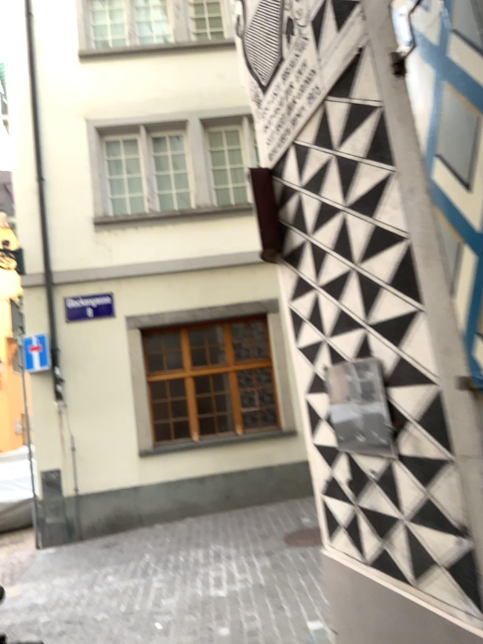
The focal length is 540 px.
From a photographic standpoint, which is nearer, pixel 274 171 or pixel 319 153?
pixel 319 153

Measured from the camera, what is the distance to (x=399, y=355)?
2.10 meters

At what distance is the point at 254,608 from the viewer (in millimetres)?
4164

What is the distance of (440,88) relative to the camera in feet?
5.65

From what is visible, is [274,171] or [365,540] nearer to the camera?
[365,540]

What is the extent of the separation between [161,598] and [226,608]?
0.72 meters

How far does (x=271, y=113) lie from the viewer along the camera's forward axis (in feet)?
10.0

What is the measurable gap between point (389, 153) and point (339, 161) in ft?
1.30

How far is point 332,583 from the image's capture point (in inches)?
111

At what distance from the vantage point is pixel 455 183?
5.55 ft

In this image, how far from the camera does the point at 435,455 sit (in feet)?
6.36

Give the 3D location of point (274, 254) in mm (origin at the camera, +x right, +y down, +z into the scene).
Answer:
(182, -378, 3113)

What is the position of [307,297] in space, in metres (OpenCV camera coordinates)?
(0.34, -0.12, 2.88)

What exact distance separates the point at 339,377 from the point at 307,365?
1.37 feet

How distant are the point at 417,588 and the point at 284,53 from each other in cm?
259

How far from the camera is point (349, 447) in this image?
8.41 feet

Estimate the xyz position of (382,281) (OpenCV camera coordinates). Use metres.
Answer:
(0.56, -0.15, 2.17)

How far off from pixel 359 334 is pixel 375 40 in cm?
117

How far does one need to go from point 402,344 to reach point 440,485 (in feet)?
1.71

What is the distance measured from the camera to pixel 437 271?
184 cm
